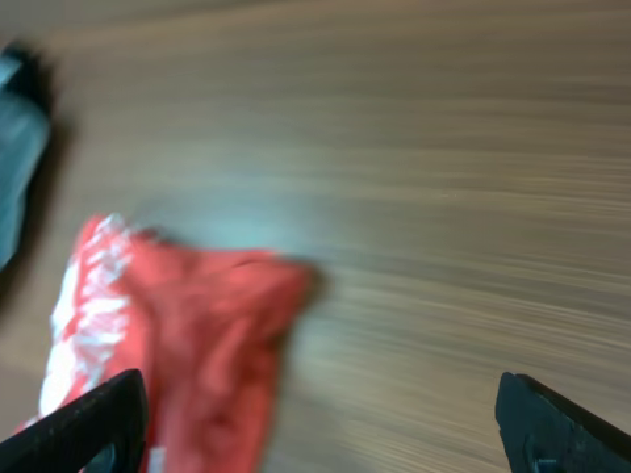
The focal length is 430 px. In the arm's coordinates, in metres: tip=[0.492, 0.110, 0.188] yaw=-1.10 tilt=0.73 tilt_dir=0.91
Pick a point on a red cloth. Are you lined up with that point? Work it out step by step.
Red cloth: at (175, 310)
Where the gripper would land if it went straight down: (439, 352)
Error right in the picture ≈ -0.171 m
Error up in the picture ≈ 0.025 m
Picture right, in the arm's axes = (cos(yaw), sin(yaw)) = (cos(-1.10), sin(-1.10)) = (0.454, -0.891)
Picture up, in the arm's axes = (-sin(yaw), cos(yaw)) = (0.891, 0.454)
Move = error right × picture right + error up × picture up = -0.171 × (0.454, -0.891) + 0.025 × (0.891, 0.454) = (-0.055, 0.164) m
Goal = tip + move = (0.492, 0.110) + (-0.055, 0.164) = (0.437, 0.274) m
Distance to move = √((-0.055)² + 0.164²) = 0.173 m
Lined up (within 0.02 m)? 0.173 ≥ 0.02, so no
